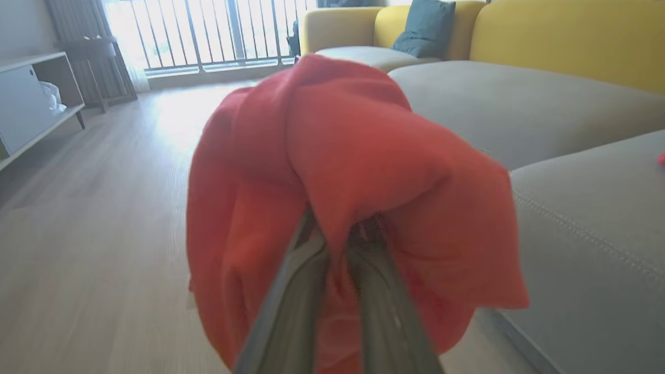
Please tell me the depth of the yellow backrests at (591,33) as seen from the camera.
105 centimeters
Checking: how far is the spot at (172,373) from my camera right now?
65 centimeters
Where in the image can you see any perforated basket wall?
I don't see the perforated basket wall anywhere in the frame.
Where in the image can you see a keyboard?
There isn't a keyboard in this view.
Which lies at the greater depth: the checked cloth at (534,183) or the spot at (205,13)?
There isn't a checked cloth in this view.
